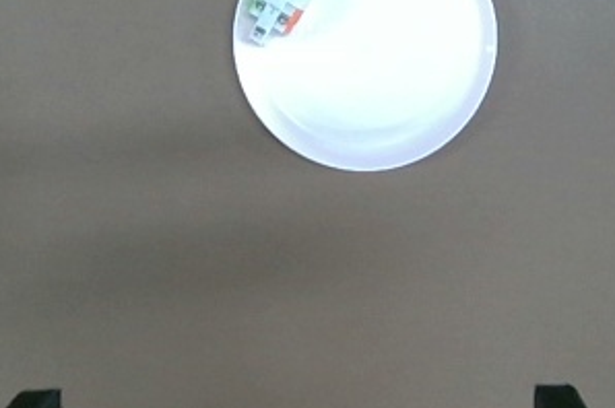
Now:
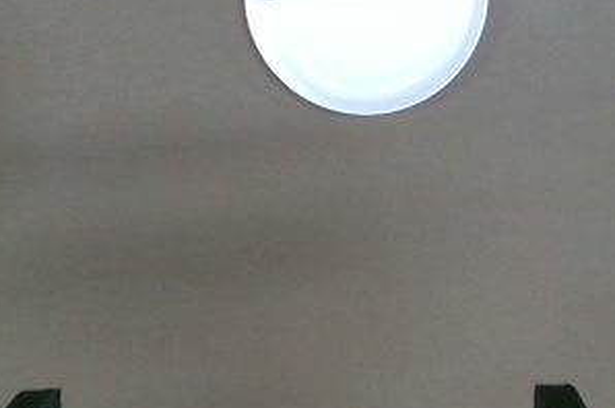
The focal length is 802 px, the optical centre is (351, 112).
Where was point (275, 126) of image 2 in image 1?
[267, 181]
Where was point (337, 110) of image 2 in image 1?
[334, 166]
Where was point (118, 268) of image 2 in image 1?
[98, 333]
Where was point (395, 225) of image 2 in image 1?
[396, 287]
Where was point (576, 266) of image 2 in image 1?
[591, 331]
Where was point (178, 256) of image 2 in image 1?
[162, 320]
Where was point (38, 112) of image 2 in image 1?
[11, 165]
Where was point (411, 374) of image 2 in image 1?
out of view
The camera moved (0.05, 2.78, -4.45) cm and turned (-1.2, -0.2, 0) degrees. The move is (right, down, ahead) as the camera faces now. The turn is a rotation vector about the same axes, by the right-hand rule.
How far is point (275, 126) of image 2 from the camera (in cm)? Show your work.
Same point in image 1: (267, 181)
Lens distortion: small
Without the rotation = (267, 181) rotated by (1.2, 0.2, 0) degrees = (270, 164)
Shift in y = 164 - 126 = 38 px
Pixels from centre = 164 - 112 = 52 px
Depth = (focal length * move down - pixels from centre * move ahead) / shift = (802 * 2.78 - 52 * (-4.45)) / 38 = (2229.56 - (-231.4)) / 38 = 2460.96 / 38 = 64.8 cm
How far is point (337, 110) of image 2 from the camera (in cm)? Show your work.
Same point in image 1: (334, 166)
Lens distortion: small
Without the rotation = (334, 166) rotated by (1.2, 0.2, 0) degrees = (337, 149)
Shift in y = 149 - 110 = 39 px
Pixels from centre = 149 - 112 = 37 px
Depth = (focal length * move down - pixels from centre * move ahead) / shift = (802 * 2.78 - 37 * (-4.45)) / 39 = (2229.56 - (-164.65)) / 39 = 2394.21 / 39 = 61.4 cm
